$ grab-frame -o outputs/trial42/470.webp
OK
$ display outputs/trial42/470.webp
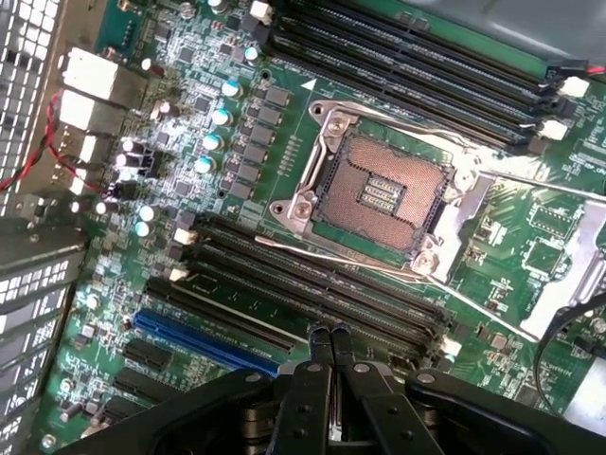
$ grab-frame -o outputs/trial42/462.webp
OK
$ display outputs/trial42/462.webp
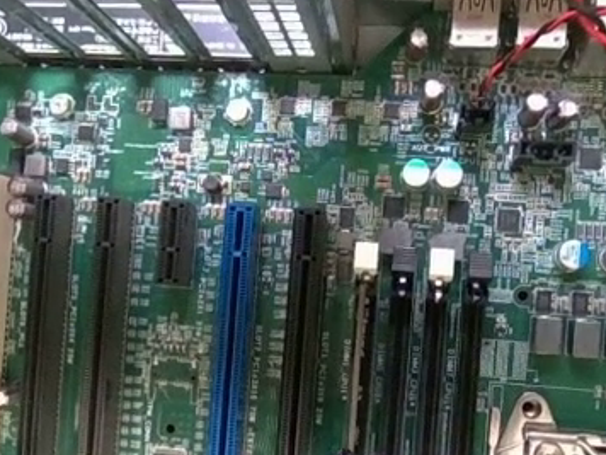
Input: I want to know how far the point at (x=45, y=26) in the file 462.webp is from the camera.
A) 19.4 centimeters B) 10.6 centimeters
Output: A
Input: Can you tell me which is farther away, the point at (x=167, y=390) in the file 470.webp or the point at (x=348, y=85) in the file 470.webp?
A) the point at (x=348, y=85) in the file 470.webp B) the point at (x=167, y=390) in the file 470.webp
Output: B
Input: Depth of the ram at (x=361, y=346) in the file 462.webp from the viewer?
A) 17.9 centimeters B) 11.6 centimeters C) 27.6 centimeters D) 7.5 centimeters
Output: A
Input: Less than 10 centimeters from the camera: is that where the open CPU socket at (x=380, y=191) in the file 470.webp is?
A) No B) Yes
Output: A
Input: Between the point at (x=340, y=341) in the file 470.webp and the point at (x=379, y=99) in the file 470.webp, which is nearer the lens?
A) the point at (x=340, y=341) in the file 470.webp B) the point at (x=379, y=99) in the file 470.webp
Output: A
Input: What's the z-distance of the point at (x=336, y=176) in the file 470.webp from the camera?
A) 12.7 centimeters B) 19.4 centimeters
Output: B
